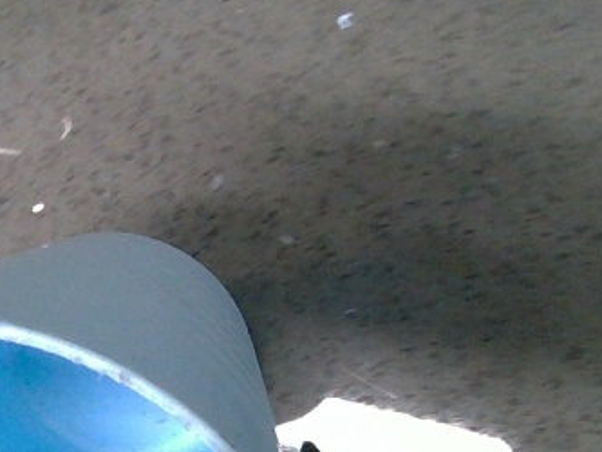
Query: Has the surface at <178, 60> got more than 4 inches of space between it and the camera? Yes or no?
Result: Yes
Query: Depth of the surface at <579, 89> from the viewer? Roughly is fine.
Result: 21 centimetres
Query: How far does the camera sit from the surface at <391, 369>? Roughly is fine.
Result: 22 centimetres
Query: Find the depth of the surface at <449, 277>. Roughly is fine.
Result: 21 centimetres
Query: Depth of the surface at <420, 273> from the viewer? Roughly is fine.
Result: 22 centimetres
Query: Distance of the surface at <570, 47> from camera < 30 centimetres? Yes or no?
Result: Yes
